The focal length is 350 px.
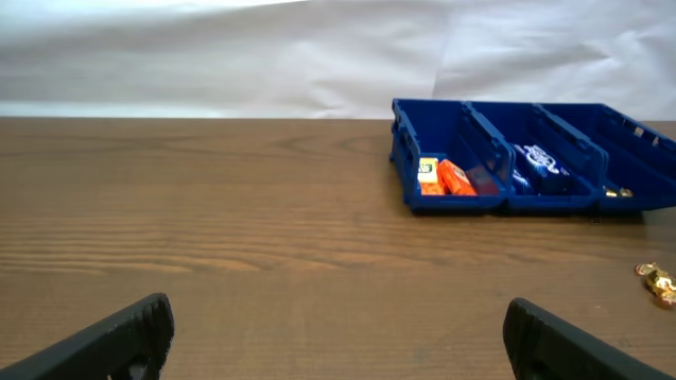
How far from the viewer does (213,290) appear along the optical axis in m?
0.29

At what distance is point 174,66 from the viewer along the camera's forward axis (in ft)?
1.81

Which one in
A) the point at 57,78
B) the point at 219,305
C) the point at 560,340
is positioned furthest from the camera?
the point at 57,78

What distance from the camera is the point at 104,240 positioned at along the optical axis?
1.115 feet

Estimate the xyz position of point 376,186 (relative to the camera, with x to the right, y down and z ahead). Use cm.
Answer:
(4.8, -0.5, 43.9)

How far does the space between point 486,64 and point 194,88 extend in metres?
0.49

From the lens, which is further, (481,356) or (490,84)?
(490,84)

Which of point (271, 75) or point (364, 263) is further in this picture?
point (271, 75)

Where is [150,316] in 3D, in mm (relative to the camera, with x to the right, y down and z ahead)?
(-49, 33, 89)

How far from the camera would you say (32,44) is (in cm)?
52.8

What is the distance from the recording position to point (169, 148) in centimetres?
50.4

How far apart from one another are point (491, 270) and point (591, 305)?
8.2 centimetres

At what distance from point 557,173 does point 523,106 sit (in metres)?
0.13

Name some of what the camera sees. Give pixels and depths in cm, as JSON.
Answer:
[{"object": "loose gold candy", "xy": [659, 285], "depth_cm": 30.5}, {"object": "tray", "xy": [508, 158], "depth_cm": 35.3}, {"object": "white backdrop", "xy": [212, 52], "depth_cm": 54.4}]

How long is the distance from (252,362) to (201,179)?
262 millimetres

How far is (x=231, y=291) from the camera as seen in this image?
295 mm

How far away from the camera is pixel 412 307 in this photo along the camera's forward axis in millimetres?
289

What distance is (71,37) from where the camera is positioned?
0.52 meters
